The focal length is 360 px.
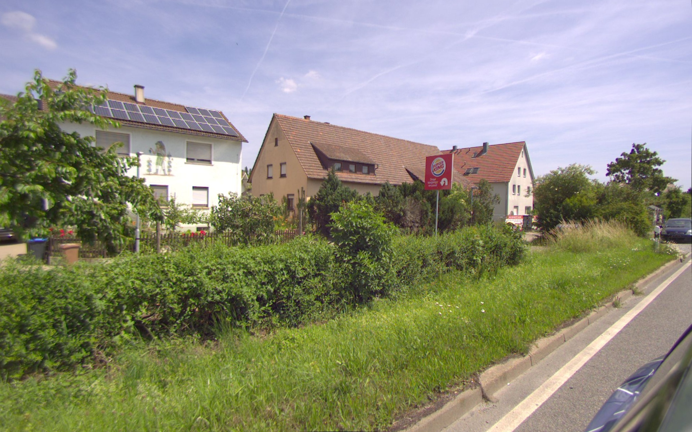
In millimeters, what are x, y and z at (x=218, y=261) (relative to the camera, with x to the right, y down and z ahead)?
(-1771, 700, 5181)

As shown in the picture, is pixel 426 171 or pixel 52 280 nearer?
pixel 52 280

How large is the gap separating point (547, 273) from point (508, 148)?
51.9 m

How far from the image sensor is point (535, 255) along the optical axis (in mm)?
12343

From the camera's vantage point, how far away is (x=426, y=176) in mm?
10972

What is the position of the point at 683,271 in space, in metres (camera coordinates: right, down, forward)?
(9.18, 1.55, 9.61)

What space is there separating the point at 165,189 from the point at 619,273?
2250 centimetres

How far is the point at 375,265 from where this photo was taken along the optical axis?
663 cm

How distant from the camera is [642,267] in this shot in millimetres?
8903

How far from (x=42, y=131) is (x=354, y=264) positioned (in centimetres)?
518

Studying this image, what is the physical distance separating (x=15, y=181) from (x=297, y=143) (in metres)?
26.6

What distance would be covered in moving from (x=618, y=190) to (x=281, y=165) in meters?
25.1

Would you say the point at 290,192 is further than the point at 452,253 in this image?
Yes

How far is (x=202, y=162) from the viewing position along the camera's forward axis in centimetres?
2377

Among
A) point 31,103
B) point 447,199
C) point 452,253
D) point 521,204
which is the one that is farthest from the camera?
point 521,204

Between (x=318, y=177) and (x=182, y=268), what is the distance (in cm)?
2434

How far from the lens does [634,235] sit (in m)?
17.1

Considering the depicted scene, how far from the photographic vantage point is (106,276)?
457cm

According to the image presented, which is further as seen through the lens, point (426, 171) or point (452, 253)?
point (426, 171)

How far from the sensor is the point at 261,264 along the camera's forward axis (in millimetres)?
5473

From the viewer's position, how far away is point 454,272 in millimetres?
8370

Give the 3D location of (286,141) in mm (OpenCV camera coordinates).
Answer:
(-4822, -5923, 31377)

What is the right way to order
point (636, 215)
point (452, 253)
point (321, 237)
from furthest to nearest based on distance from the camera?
point (636, 215) > point (452, 253) > point (321, 237)
